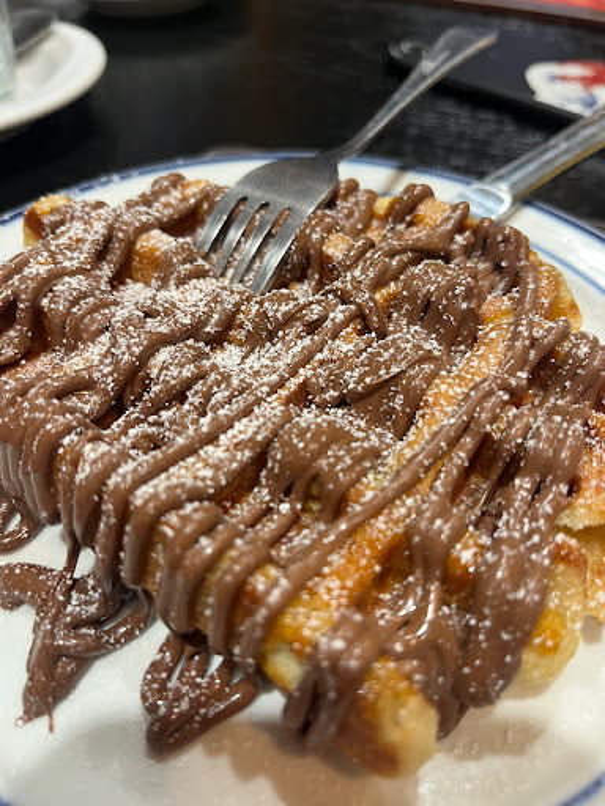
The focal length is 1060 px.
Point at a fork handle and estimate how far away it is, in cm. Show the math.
Pixel: (419, 82)
Opposite edges: (334, 159), (486, 29)
Size in pixels = √((486 - 334)² + (159 - 29)²) = 200 px
Physical size ≈ 10.0 cm
Distance from the camera = focal length × physical size / size in pixels = 1060 × 10.0 / 200 = 53.0 cm
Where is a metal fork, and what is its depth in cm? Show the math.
Pixel: (314, 172)
Opposite edges: (216, 263), (487, 30)
Size in pixels = √((487 - 216)² + (263 - 30)²) = 357 px
Physical size ≈ 14.7 cm
Distance from the camera = focal length × physical size / size in pixels = 1060 × 14.7 / 357 = 43.6 cm
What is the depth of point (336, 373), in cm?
36.6
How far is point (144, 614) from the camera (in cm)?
36.3
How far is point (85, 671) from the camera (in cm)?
35.9
